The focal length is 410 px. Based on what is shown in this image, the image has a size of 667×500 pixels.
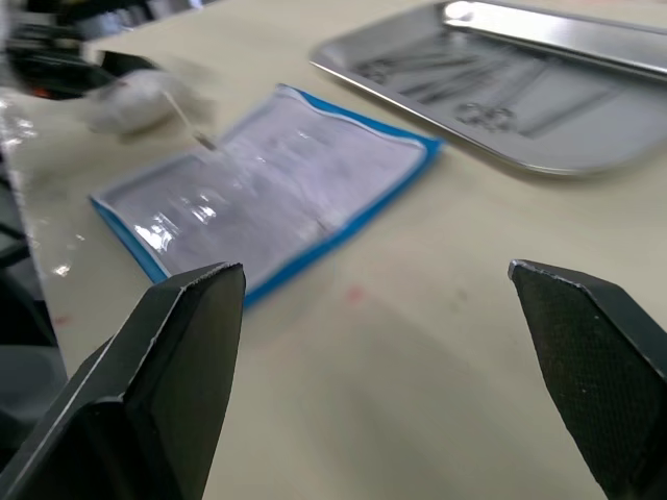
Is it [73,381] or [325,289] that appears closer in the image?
[73,381]

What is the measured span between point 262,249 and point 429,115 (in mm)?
161

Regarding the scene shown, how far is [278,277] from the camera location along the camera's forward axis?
0.223 m

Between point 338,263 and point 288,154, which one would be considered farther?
point 288,154

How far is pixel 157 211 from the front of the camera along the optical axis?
290mm

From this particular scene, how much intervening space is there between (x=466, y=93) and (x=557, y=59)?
94mm

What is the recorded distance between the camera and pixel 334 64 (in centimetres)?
40.1

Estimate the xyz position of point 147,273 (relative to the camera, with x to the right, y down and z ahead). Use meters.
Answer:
(-0.109, 0.016, 0.241)

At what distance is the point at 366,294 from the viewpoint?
21.1 centimetres

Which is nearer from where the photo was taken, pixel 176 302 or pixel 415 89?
pixel 176 302

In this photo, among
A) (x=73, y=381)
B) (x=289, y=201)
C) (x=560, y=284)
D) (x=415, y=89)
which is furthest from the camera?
(x=415, y=89)

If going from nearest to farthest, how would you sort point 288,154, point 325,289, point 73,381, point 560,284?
point 73,381 < point 560,284 < point 325,289 < point 288,154

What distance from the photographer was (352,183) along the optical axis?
272 mm

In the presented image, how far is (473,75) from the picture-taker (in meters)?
0.347

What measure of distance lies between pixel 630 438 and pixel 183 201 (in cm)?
28.3

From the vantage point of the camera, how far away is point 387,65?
0.395 meters

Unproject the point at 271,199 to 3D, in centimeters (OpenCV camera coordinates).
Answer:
(-4.1, -3.2, 27.8)

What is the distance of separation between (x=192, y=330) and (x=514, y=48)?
41.8 centimetres

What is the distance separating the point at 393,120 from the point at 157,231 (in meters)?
0.189

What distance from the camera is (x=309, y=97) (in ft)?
1.133

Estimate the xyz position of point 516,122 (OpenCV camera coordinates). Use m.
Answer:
(0.128, -0.086, 0.284)

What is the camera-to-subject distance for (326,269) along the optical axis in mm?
225

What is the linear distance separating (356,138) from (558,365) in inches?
9.54
